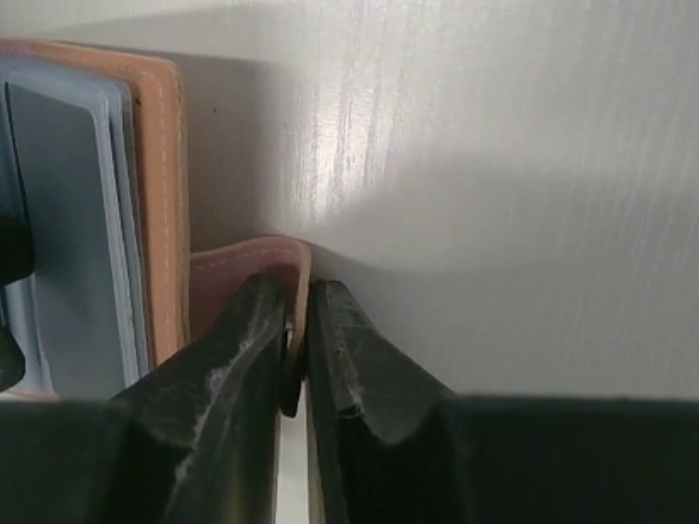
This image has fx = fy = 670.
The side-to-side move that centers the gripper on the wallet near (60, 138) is 5.3 cm left.
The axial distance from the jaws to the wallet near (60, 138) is 2.7 cm.
